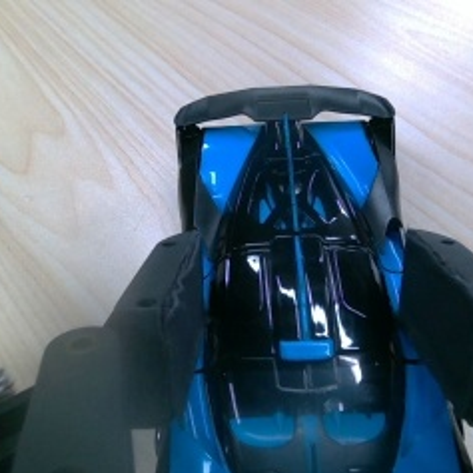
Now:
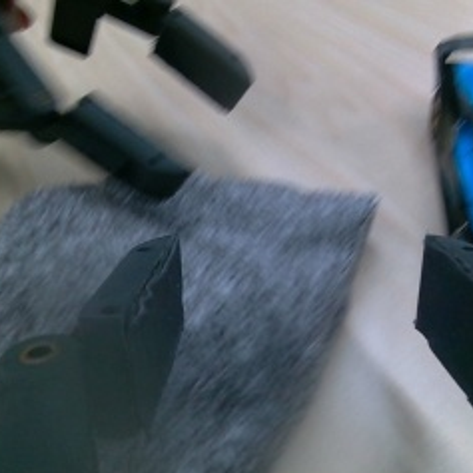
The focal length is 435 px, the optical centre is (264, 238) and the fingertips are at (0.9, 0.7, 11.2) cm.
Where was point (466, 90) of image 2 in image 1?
[208, 185]
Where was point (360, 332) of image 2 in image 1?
out of view
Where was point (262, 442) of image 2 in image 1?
out of view
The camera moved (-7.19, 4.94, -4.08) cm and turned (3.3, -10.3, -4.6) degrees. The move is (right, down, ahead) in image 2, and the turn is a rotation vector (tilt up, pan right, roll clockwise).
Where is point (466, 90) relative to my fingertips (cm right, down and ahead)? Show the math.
Same point in image 1: (208, 185)
Lens distortion: small
With the camera's turn undone = (208, 185) rotated by (-3.3, 10.3, 4.6) degrees = (290, 209)
Parallax in x = 290 - 466 = -176 px
Pixels from centre = 290 - 264 = 26 px
Depth = (focal length * move right - pixels from centre * move ahead) / parallax = (435 * (-7.19) - 26 * (-4.08)) / (-176) = (-3127.65 - (-106.08)) / (-176) = -3021.57 / (-176) = 17.2 cm
Right of the camera = (x - centre x) * depth / focal length = (466 - 264) * 17.2 / 435 = 8.0 cm
Down from the camera = (y - centre y) * depth / focal length = (90 - 238) * 17.2 / 435 = -5.9 cm
From the fingertips = (right, down, depth) - fingertips = (8.0, -5.9, 17.2) - (0.9, 0.7, 11.2) = (7.1, -6.6, 6.0) cm
Is that point where the fingertips would close? no
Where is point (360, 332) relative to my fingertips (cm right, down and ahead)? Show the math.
Same point in image 1: out of view, so can't triangulate
Estimated depth ~ 14.5 cm
Right of the camera = (x - centre x) * depth / focal length = (360 - 264) * 14.5 / 435 = 3.2 cm
Down from the camera = (y - centre y) * depth / focal length = (332 - 238) * 14.5 / 435 = 3.1 cm
From the fingertips = (right, down, depth) - fingertips = (3.2, 3.1, 14.5) - (0.9, 0.7, 11.2) = (2.3, 2.4, 3.3) cm
Is that point where the fingertips would close? no
